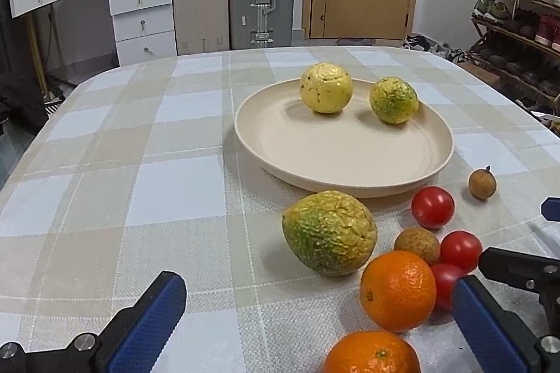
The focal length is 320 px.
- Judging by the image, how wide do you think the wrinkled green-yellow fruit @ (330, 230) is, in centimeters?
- I'd estimate 4.5 cm.
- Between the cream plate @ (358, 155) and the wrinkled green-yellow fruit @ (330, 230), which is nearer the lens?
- Going with the wrinkled green-yellow fruit.
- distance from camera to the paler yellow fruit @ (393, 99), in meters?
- Around 0.293 m.
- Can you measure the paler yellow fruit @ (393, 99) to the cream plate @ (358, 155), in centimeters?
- Somewhere around 7.0 cm.
